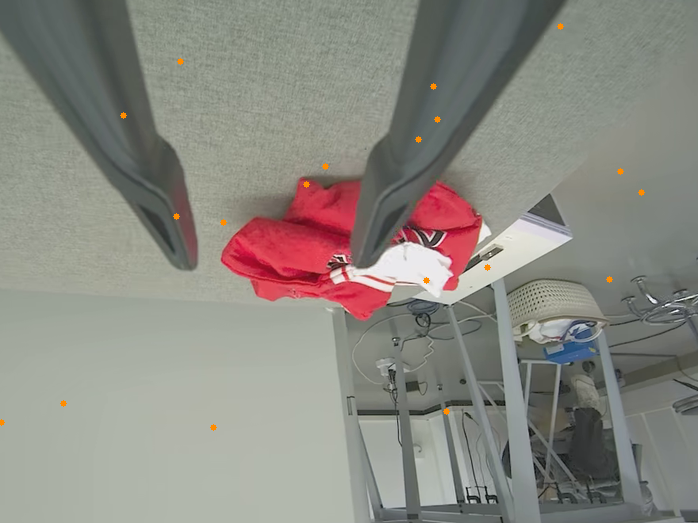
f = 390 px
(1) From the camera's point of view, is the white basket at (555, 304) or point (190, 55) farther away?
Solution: The white basket at (555, 304).
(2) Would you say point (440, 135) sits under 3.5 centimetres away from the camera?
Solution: Nope.
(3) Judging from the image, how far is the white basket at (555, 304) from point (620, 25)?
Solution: 124.2 centimetres.
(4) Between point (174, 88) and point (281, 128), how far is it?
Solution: 7.2 centimetres.
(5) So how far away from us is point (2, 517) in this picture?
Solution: 43.1 centimetres.
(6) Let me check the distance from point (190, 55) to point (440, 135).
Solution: 19.9 centimetres.
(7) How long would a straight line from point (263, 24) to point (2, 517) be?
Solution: 67.6 centimetres.
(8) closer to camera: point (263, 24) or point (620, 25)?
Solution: Point (263, 24).
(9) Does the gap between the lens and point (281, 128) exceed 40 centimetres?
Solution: Nope.
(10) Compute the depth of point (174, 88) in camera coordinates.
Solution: 22.3 centimetres.
